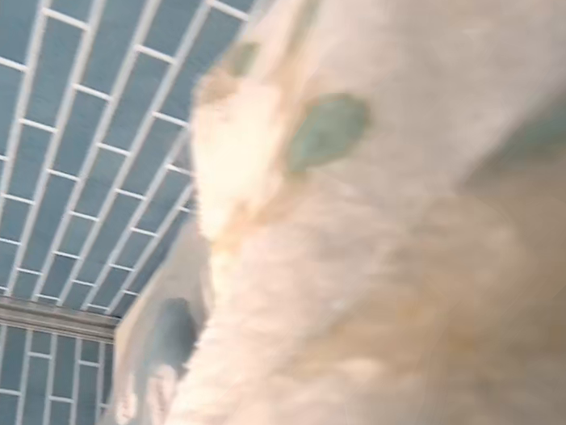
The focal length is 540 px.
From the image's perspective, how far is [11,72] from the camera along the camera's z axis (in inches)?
19.71

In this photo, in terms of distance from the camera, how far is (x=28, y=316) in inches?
31.80

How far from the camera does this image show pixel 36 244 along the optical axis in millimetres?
711

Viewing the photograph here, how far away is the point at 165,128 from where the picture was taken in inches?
23.20

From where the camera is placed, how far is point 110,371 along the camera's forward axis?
858 mm

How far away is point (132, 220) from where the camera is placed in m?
0.700

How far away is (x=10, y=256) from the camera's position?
28.33 inches

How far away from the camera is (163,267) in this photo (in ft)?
2.419
